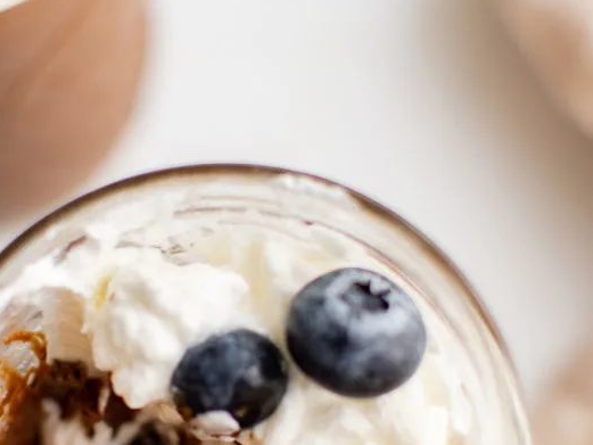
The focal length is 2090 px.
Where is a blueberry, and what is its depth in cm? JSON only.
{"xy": [355, 334], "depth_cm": 24.6}
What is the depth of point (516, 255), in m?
0.363
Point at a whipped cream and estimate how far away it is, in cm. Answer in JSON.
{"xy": [307, 435], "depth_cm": 25.8}
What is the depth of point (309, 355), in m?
0.252
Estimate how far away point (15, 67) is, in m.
0.313
